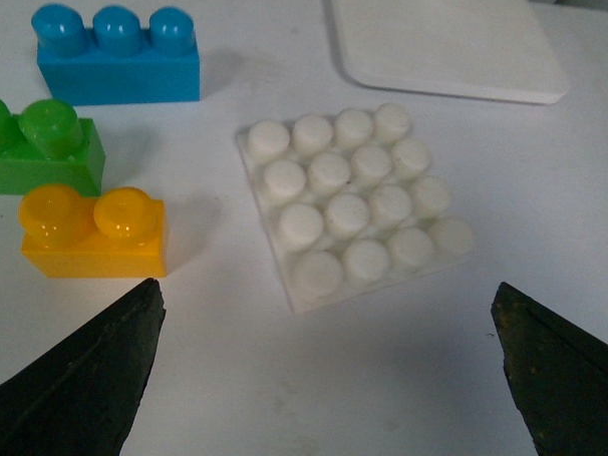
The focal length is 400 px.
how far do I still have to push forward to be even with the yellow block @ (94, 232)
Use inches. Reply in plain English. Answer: Along the tool axis, the yellow block @ (94, 232) sits beyond the tool tip by 3 inches.
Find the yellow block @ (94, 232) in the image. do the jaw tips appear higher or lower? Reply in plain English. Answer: In the image, the jaw tips appear lower than the yellow block @ (94, 232).
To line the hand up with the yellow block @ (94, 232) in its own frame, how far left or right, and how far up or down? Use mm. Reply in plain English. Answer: The sideways and vertical offset from the gripper's axis to the yellow block @ (94, 232) is 98 millimetres to the left and 29 millimetres down.
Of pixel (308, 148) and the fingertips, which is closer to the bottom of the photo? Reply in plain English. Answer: The fingertips are closer to the bottom edge than pixel (308, 148).
